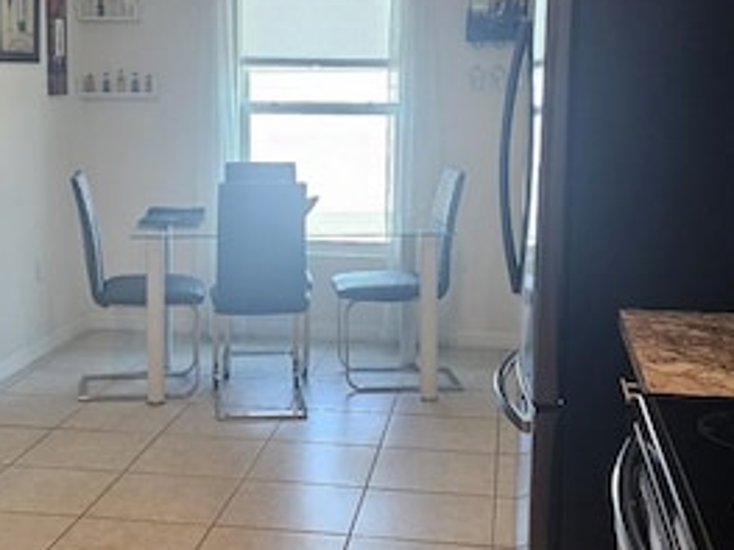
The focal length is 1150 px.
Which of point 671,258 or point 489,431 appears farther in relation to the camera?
point 489,431

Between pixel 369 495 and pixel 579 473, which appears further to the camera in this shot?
pixel 369 495

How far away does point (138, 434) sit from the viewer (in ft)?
15.0

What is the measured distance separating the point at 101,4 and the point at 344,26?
4.35 ft

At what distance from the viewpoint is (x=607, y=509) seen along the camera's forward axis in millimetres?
2695

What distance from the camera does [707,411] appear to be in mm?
1858

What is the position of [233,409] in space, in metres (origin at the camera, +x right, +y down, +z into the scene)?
(-0.57, 0.56, 4.89)

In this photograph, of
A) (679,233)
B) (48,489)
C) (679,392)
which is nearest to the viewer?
(679,392)

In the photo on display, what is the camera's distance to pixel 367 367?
5620 mm

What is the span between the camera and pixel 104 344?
5.96 metres

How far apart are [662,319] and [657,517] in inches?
38.4

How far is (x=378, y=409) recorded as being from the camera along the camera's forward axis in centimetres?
497

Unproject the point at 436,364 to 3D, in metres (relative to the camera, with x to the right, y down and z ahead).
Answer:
(0.31, 0.40, 5.28)

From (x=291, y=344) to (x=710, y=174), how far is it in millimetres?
3631

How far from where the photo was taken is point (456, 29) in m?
5.86

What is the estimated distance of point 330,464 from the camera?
4.28 metres

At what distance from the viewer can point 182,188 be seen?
243 inches

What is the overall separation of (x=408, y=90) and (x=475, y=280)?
104 cm

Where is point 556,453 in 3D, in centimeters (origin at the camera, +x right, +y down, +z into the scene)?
(43, 40, 269)

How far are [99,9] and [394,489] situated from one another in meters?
3.33

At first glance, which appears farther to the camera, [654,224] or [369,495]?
[369,495]

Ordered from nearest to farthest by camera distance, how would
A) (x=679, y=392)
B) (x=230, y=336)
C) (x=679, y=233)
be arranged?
(x=679, y=392)
(x=679, y=233)
(x=230, y=336)

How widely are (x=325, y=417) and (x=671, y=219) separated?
251cm
